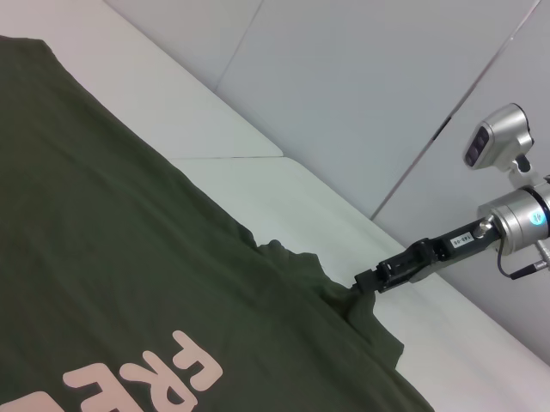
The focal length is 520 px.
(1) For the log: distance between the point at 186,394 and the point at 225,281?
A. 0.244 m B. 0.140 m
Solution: B
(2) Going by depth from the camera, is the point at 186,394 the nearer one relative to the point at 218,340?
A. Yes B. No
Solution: A
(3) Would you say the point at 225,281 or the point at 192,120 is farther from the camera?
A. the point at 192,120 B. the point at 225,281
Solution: A
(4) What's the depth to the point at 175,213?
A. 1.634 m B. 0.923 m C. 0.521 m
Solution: C
